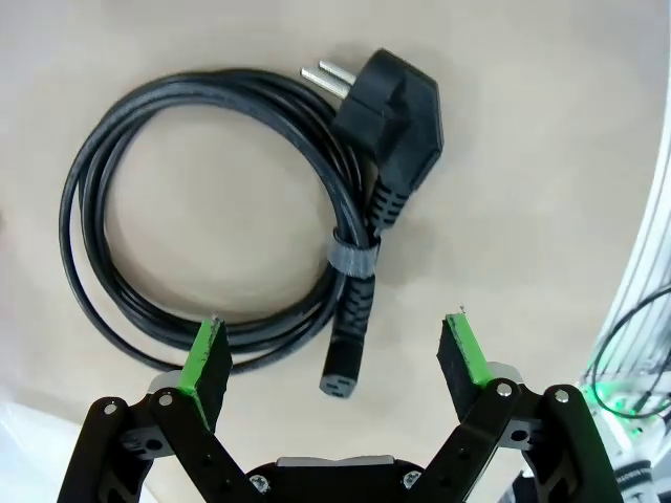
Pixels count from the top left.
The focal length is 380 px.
how far is it the spot at 312,38 to the big plug @ 394,101
(A) 4.8 cm
(B) 7.6 cm
(A)
The spot at 178,178 or the spot at 421,161, which one's closer?
(A) the spot at 178,178
(B) the spot at 421,161
(B)
Give the depth of the big plug @ 394,101 relative to the camera.
(A) 5.0 cm
(B) 11.5 cm
(C) 3.3 cm
(D) 7.6 cm
(B)
